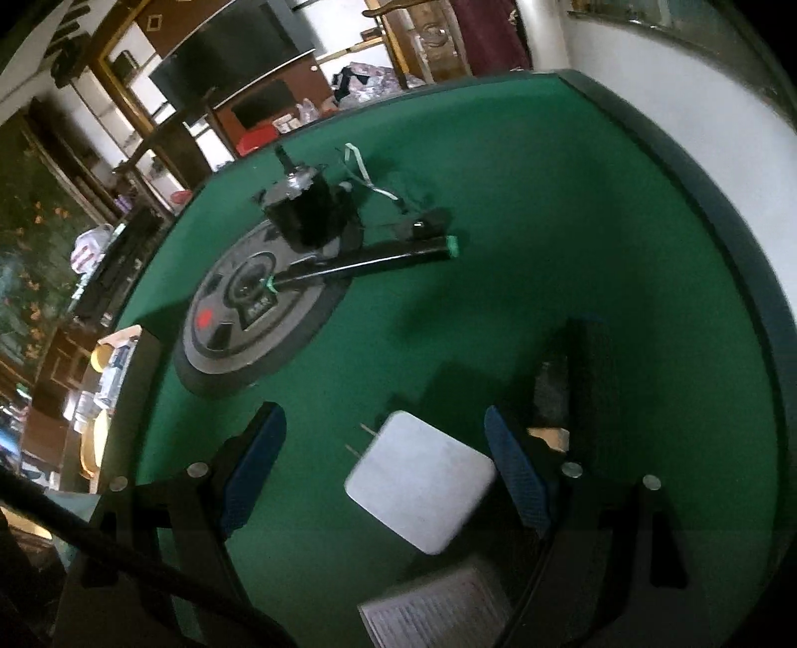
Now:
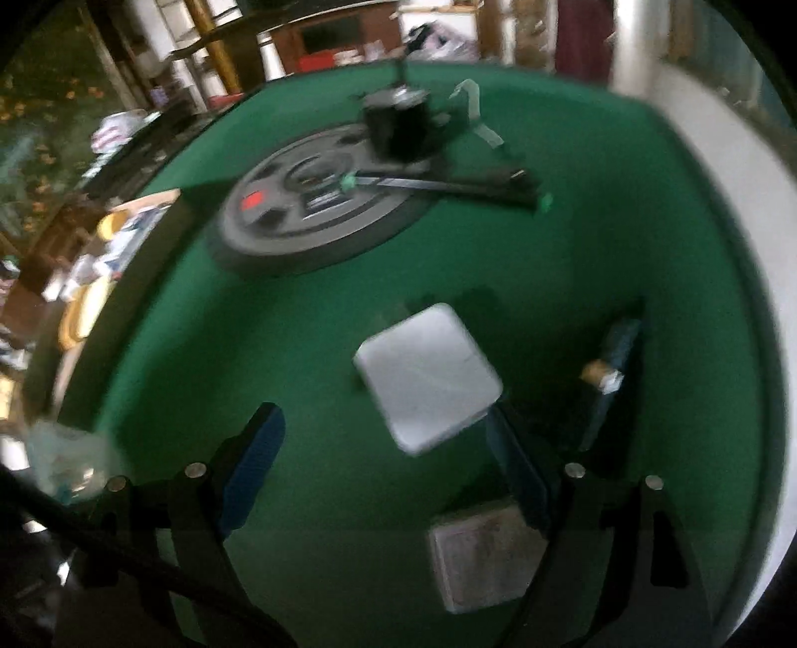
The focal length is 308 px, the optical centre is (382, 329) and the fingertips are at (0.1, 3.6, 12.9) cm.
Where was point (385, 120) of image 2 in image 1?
[288, 212]
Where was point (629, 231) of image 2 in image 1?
[564, 234]
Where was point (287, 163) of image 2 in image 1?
[225, 274]
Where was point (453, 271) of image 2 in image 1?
[385, 350]
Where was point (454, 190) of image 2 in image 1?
[358, 268]
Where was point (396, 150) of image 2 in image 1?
[307, 238]
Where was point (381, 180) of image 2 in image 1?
[294, 280]
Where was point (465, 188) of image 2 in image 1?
[368, 263]
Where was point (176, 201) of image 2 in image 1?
[141, 335]
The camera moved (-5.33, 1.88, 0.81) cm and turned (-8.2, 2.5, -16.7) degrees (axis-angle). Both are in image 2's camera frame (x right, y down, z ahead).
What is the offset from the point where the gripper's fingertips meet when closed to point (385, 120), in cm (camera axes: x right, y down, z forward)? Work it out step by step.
In image 1: (288, 212)
Lens distortion: too large to triangulate
Depth by eye ≈ 19.6 cm
Right of the camera ≈ 0.2 cm
Down from the camera ≈ -15.9 cm
Offset = (right, down, depth) − fingertips = (0.2, -15.9, 19.6) − (0.1, 3.6, 12.9) = (0.1, -19.5, 6.7) cm
Would the fingertips close on that exact spot? no
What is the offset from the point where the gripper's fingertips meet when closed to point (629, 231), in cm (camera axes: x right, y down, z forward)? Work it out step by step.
In image 1: (564, 234)
Lens distortion: too large to triangulate
Depth by eye ≈ 15.8 cm
Right of the camera ≈ 17.6 cm
Down from the camera ≈ -6.9 cm
Offset = (right, down, depth) − fingertips = (17.6, -6.9, 15.8) − (0.1, 3.6, 12.9) = (17.5, -10.5, 2.9) cm
Would the fingertips close on that exact spot? no
